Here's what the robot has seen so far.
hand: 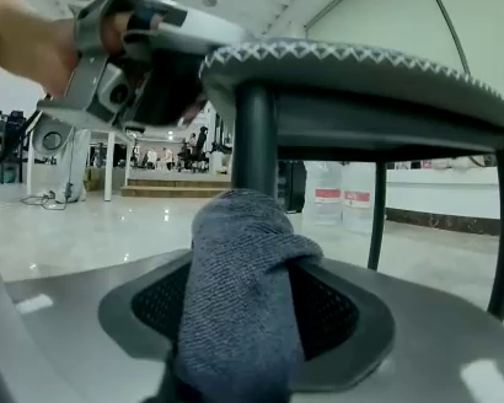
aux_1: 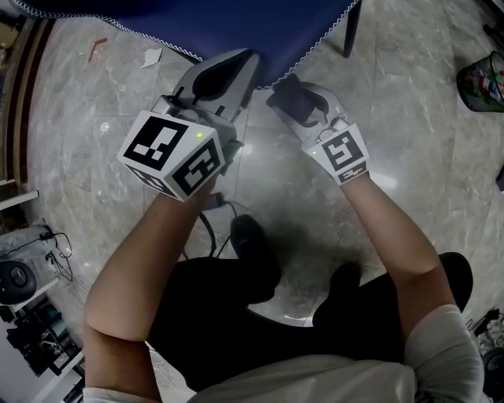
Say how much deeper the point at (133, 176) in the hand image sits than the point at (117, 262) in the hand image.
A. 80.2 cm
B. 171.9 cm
B
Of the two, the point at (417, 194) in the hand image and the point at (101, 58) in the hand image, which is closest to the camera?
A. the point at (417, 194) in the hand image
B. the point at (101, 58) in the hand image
B
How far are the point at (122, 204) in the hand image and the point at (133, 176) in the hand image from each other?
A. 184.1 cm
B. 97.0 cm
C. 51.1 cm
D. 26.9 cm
B
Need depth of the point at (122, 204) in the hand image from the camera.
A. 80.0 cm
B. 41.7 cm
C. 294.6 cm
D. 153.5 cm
D
